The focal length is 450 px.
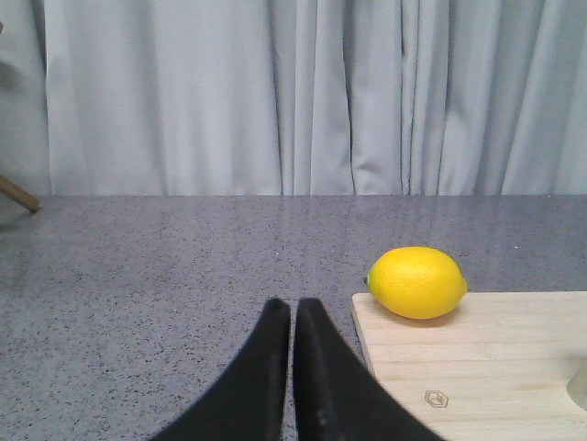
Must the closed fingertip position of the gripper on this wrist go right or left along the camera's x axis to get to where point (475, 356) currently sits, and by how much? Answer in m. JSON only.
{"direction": "right", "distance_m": 0.152}

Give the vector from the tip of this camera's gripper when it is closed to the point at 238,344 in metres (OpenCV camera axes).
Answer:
(-0.050, 0.096, 0.296)

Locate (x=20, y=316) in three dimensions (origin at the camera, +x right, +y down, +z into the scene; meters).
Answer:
(-0.266, 0.111, 0.444)

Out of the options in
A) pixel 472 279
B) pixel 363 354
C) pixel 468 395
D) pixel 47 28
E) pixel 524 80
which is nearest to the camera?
pixel 468 395

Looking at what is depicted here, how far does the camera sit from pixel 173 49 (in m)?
0.662

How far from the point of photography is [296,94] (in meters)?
0.682

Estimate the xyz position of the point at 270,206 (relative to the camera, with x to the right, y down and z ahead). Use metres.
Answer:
(-0.038, 0.006, 0.707)

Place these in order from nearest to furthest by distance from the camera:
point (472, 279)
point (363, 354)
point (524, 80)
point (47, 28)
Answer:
point (363, 354)
point (472, 279)
point (47, 28)
point (524, 80)

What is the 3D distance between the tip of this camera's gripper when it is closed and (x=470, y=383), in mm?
292

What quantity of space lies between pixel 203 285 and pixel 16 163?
0.405 m

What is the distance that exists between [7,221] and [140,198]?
0.179m

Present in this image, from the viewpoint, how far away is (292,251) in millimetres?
574

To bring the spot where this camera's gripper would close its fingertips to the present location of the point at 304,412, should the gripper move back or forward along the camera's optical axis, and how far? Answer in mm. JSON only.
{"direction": "back", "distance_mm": 24}

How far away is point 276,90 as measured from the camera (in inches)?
27.56

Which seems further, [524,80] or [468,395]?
[524,80]

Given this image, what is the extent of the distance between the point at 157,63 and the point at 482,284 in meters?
0.533

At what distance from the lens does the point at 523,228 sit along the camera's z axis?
0.657 m

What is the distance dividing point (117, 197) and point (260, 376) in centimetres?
70.1

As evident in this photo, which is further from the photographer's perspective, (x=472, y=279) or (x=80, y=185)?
(x=80, y=185)

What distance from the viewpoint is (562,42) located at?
68.3 centimetres

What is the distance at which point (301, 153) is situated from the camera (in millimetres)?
724

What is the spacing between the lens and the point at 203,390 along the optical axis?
0.362 metres

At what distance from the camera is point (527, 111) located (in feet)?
2.358

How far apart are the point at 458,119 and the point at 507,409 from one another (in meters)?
0.503

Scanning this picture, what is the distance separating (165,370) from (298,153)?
0.423m

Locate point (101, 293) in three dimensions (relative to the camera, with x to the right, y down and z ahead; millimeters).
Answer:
(-204, 96, 481)

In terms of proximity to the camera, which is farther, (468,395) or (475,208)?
(475,208)
